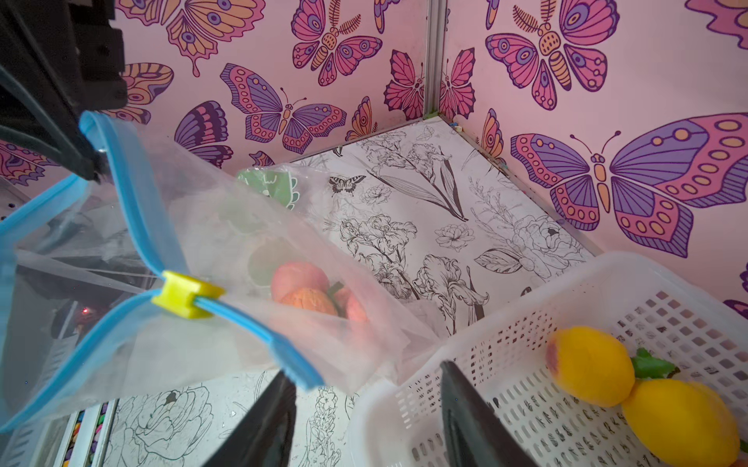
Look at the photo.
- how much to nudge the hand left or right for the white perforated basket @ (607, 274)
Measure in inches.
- Should be 10 in right.
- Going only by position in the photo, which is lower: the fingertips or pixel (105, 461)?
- In the photo, pixel (105, 461) appears lower than the fingertips.
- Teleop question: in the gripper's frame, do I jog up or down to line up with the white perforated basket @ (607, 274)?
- In the gripper's own frame, pointing straight at the white perforated basket @ (607, 274) requires the gripper to move down.
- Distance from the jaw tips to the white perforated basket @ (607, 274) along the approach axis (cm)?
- The white perforated basket @ (607, 274) is 17 cm ahead.
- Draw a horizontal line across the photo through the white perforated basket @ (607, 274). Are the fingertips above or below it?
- The fingertips appear below the white perforated basket @ (607, 274) in the photo.
